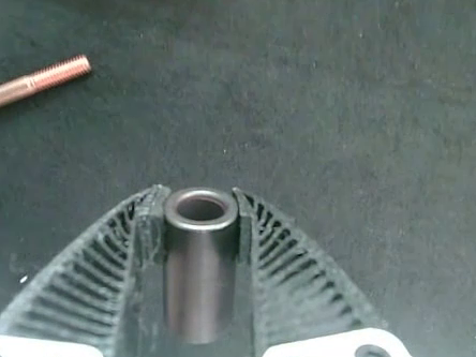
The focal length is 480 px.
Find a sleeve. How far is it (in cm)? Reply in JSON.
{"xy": [198, 251], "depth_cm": 11.8}
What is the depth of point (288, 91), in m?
0.24
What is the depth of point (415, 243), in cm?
23.4
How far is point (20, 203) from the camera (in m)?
0.24
